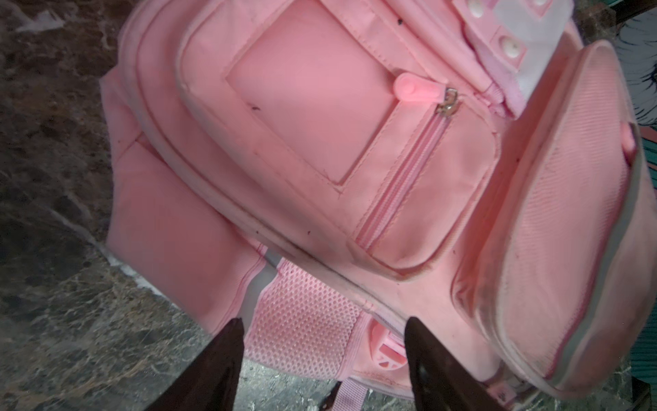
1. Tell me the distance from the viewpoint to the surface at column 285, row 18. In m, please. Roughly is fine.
0.12
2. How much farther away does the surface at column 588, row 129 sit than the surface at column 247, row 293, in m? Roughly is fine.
0.03
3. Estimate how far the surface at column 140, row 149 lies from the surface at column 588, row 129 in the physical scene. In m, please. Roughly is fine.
0.27
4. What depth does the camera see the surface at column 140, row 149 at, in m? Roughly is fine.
0.11
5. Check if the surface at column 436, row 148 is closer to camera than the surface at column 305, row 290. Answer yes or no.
yes
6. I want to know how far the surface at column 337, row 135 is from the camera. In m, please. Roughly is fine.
0.12
